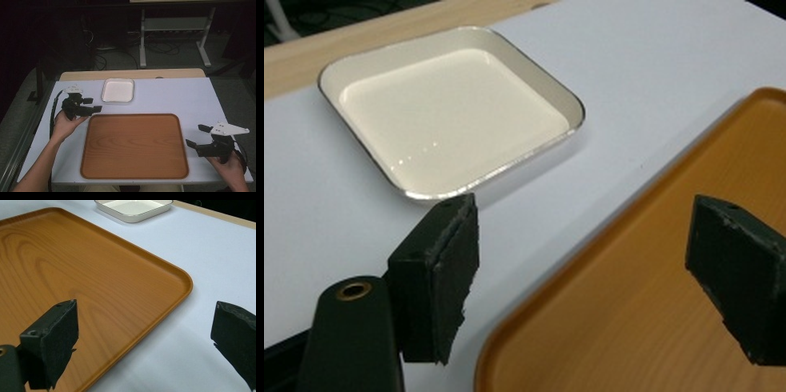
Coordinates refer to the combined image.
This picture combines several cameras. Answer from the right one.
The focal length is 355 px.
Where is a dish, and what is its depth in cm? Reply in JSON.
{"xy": [452, 111], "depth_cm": 27.5}
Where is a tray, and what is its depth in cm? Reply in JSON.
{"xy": [778, 154], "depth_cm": 30.1}
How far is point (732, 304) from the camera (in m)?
0.08
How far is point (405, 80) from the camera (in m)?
0.29
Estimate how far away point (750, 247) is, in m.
0.07
